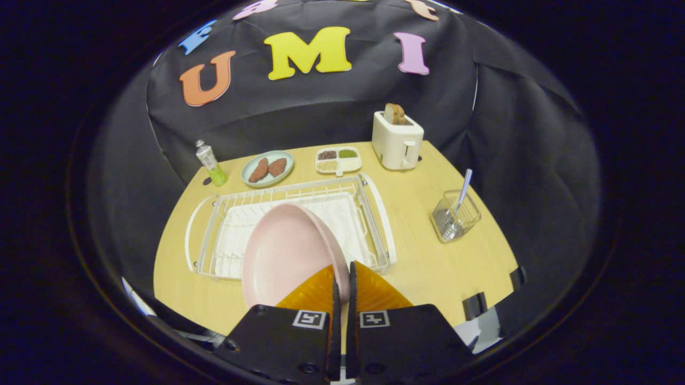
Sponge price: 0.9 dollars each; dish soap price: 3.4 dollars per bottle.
Give me the range from the camera to the spot at pixel x=380, y=154.
=> Roughly 58.0 centimetres
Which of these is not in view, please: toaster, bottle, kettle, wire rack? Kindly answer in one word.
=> Kettle
Where along the depth axis is the spot at pixel x=408, y=230, counting from the camera?
=> Roughly 40.4 centimetres
Camera-to-spot at x=428, y=262 range?
=> Roughly 33.3 centimetres
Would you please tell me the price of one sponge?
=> One sponge costs 0.9 dollars.
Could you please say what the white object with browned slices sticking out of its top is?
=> A toaster with bread
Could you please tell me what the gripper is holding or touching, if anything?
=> The gripper appears to be holding a pink oval dish by its edge.
